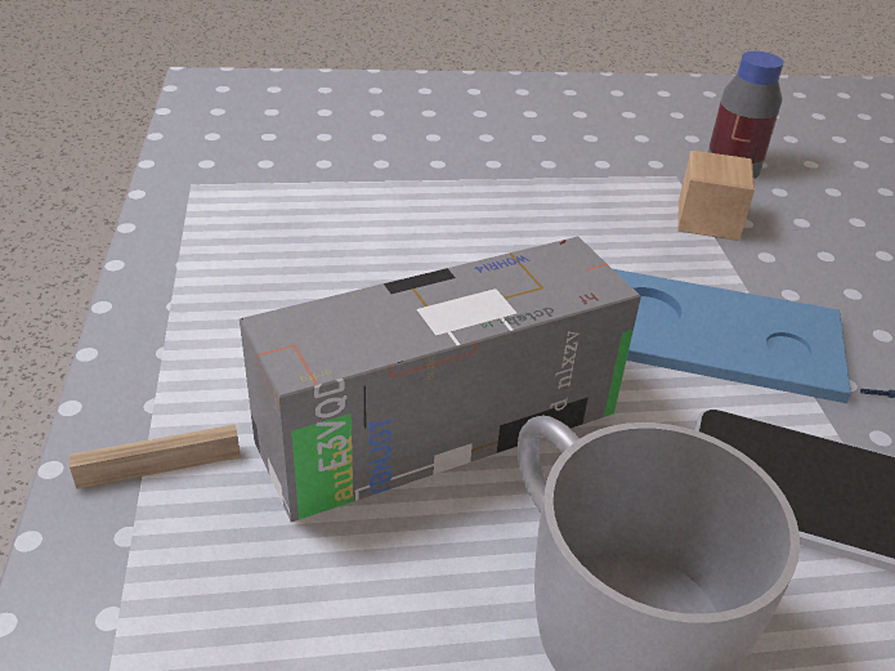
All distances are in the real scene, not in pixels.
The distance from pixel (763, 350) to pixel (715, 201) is 13 centimetres.
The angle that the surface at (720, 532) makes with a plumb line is 4 degrees.
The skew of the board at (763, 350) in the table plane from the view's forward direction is 78 degrees.
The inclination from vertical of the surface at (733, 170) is 90 degrees.
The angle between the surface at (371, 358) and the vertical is 90 degrees.
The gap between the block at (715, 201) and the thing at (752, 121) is 5 centimetres.
